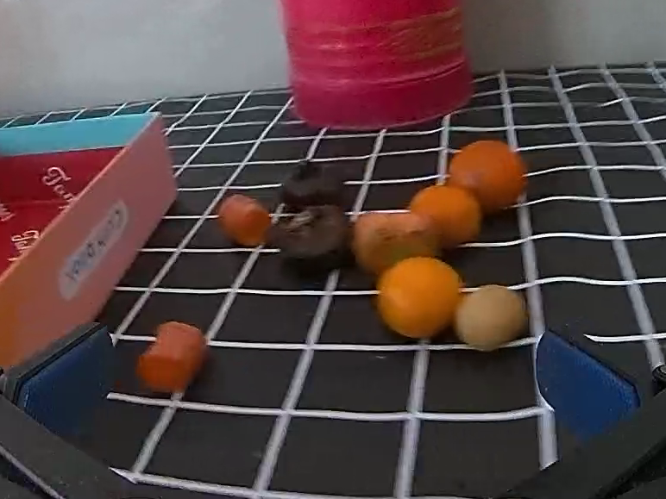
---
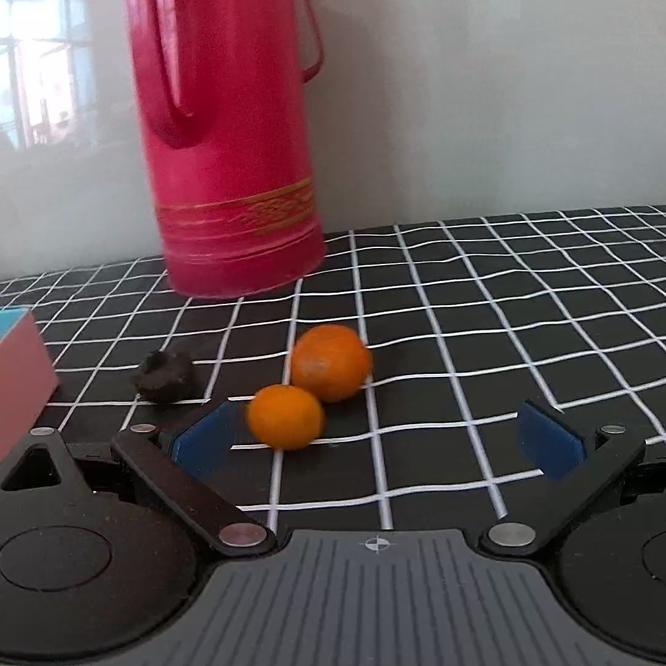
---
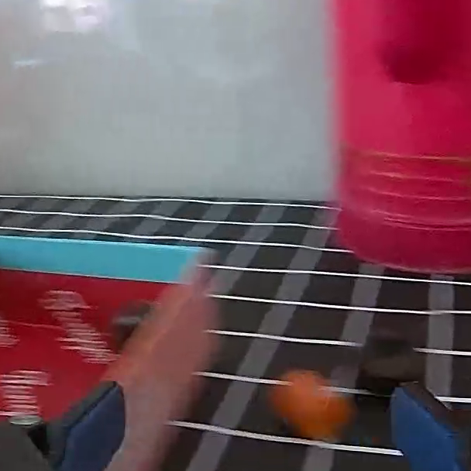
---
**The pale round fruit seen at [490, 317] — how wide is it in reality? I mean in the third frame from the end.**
About 1.1 in across.

